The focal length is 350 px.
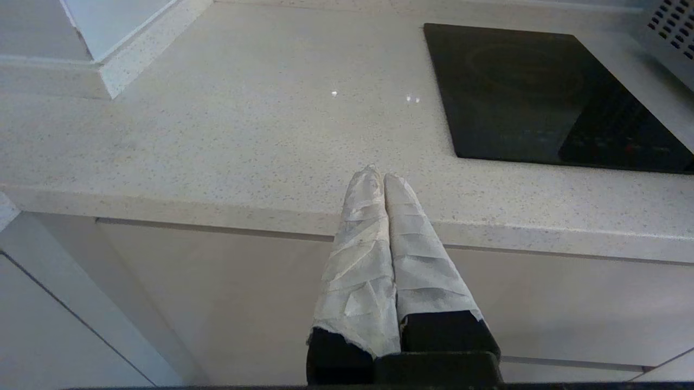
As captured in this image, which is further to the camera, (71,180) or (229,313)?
(229,313)

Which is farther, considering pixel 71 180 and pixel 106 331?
pixel 106 331

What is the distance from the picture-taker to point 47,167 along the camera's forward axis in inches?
16.17

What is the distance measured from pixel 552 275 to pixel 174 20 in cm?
73.7

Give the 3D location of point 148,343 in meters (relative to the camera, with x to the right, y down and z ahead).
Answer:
(-0.388, 0.281, 0.684)

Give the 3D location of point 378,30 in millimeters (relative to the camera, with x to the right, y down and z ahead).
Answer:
(62, -339, 705)

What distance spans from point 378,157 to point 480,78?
0.269 metres

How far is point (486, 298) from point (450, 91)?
31.4 centimetres

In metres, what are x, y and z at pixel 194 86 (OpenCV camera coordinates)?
(-0.232, -0.172, 0.532)

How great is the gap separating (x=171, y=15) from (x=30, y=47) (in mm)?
228

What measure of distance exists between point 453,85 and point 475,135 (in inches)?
5.10

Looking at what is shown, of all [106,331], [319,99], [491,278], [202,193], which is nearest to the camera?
[202,193]

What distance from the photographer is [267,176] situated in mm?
410

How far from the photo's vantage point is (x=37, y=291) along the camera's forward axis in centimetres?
48.1

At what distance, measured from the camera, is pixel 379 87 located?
55.2cm

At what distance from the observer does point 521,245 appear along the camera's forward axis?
1.284ft

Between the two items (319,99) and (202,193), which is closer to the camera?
(202,193)

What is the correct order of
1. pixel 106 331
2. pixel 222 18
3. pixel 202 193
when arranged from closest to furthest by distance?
1. pixel 202 193
2. pixel 106 331
3. pixel 222 18

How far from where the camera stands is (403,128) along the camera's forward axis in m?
0.482

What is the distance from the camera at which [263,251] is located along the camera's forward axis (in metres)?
0.443

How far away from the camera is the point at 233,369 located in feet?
2.598

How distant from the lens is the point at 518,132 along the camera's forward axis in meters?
0.479

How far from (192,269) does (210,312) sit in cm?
13.6
